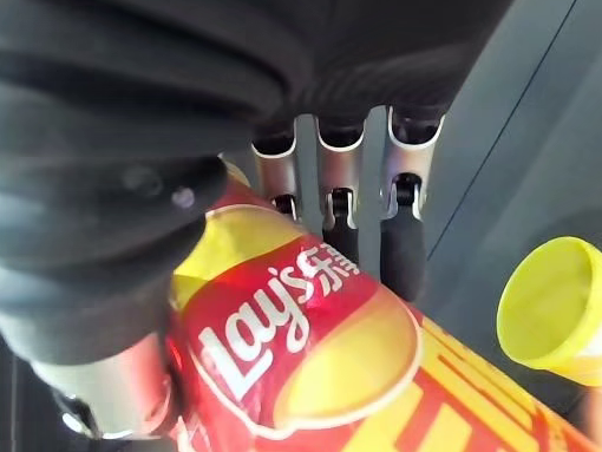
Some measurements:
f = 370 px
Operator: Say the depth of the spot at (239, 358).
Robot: The spot at (239, 358) sits about 3.3 in away.
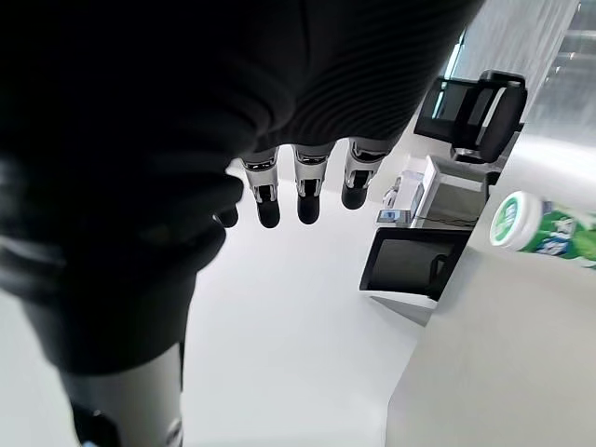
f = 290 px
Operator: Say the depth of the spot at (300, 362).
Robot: The spot at (300, 362) sits about 33.2 in away.
